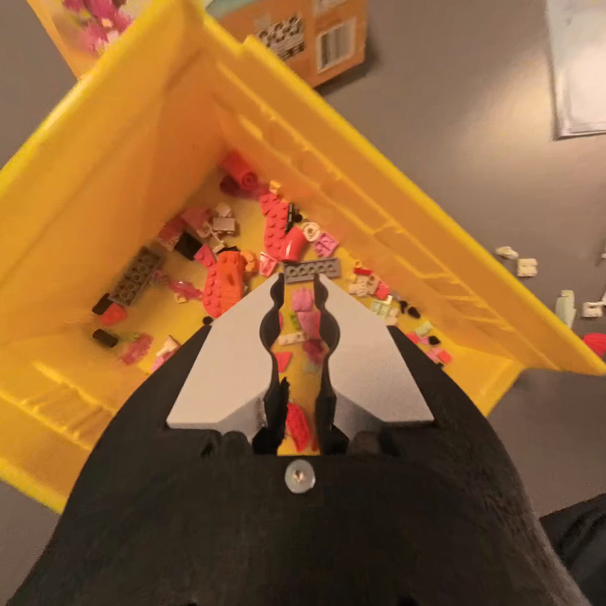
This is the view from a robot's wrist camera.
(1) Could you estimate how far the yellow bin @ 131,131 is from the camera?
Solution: Close to 12.9 centimeters.
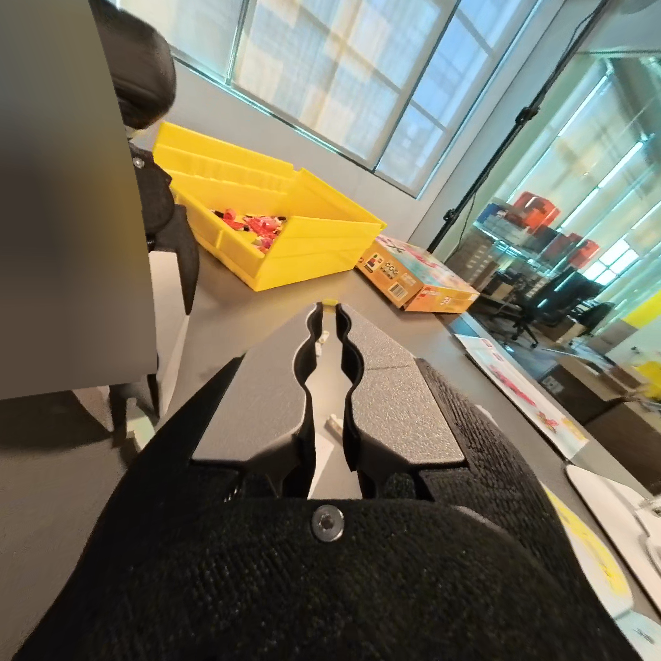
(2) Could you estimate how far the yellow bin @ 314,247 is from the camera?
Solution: Close to 35.0 centimeters.
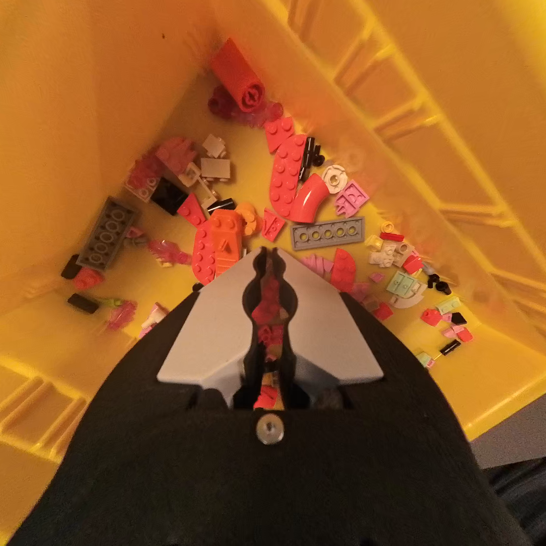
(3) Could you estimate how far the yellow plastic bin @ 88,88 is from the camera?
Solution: Close to 8.1 centimeters.
